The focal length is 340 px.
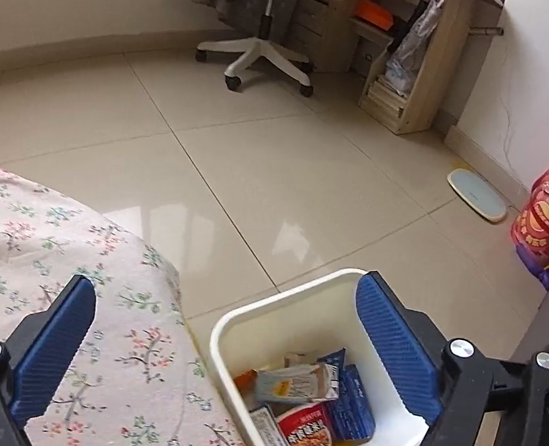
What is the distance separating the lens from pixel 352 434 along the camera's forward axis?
1.321 ft

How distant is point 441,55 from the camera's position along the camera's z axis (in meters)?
1.12

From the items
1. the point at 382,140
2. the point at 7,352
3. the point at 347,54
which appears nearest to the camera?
the point at 7,352

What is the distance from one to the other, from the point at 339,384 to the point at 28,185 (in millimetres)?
517

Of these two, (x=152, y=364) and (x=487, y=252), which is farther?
(x=487, y=252)

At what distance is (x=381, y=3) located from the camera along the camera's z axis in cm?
143.4

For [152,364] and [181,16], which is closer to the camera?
[152,364]

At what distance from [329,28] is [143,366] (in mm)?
1674

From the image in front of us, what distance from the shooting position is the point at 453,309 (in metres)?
0.75

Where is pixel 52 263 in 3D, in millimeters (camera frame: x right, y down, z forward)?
(-233, 49, 309)

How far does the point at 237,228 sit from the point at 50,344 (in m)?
0.71

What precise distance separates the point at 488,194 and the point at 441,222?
39.8 centimetres

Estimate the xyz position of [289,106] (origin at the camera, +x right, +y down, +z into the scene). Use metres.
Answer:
(0.064, -0.449, 1.275)

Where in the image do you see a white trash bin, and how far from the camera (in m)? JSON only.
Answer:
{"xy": [233, 338], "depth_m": 0.352}

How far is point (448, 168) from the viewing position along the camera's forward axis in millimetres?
1256

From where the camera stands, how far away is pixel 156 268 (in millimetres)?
358

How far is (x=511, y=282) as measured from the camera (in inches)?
34.41

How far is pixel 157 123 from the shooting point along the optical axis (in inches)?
39.46
